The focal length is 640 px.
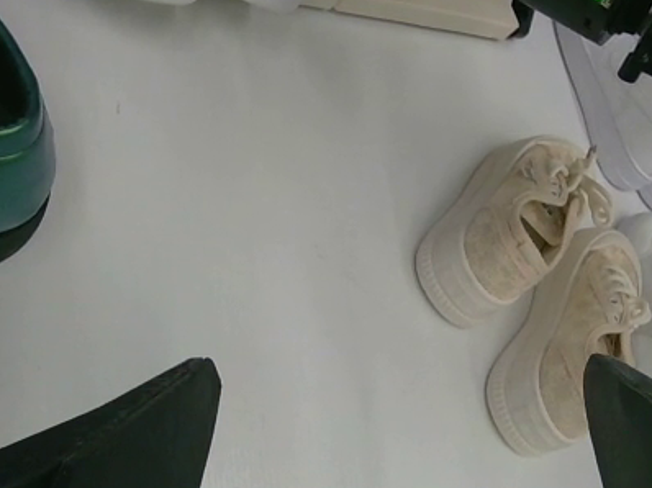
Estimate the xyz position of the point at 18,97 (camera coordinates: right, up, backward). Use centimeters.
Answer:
(-11.9, 5.6, -26.6)

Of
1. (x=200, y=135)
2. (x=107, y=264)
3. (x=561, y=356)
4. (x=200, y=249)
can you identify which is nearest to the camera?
(x=107, y=264)

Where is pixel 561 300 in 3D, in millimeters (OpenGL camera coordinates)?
(194, -46, -509)

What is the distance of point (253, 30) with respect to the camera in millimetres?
474

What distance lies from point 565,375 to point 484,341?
0.245 ft

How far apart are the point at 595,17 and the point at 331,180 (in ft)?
0.750

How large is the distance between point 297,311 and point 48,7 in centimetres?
22.6

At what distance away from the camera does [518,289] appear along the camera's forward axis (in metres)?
0.445

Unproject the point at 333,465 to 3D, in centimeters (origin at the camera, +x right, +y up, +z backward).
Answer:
(0.5, -13.5, -38.2)

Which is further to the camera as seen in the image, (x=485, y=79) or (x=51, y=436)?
(x=485, y=79)

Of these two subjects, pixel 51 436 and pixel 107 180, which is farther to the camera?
pixel 107 180

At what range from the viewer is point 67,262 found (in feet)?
1.122

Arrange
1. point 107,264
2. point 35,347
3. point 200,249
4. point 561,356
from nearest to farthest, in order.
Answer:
point 35,347, point 107,264, point 200,249, point 561,356

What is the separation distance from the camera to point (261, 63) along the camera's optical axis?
0.468 meters

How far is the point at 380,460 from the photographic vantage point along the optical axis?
0.402 metres

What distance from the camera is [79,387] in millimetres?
322

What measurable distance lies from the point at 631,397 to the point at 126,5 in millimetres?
399

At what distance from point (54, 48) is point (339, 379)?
25.4cm

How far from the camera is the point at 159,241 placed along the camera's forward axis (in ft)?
1.230

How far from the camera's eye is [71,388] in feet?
1.051

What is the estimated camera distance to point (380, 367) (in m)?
0.429

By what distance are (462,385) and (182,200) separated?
0.784ft

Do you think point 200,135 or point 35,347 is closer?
point 35,347
